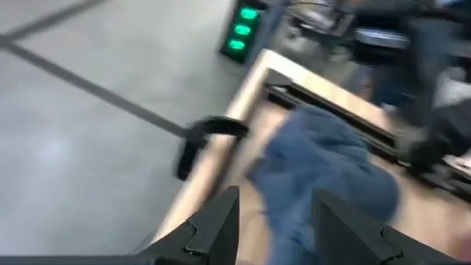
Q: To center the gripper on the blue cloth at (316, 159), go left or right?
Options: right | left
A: right
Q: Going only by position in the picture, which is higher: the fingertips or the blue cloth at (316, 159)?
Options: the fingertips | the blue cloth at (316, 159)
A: the blue cloth at (316, 159)
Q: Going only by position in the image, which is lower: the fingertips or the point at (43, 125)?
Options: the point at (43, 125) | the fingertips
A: the fingertips
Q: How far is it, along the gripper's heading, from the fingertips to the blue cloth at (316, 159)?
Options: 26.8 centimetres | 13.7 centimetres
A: 26.8 centimetres
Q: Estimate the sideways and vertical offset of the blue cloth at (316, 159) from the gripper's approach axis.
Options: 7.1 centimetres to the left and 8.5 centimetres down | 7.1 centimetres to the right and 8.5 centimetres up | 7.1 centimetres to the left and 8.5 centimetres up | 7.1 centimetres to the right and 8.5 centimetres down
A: 7.1 centimetres to the right and 8.5 centimetres down
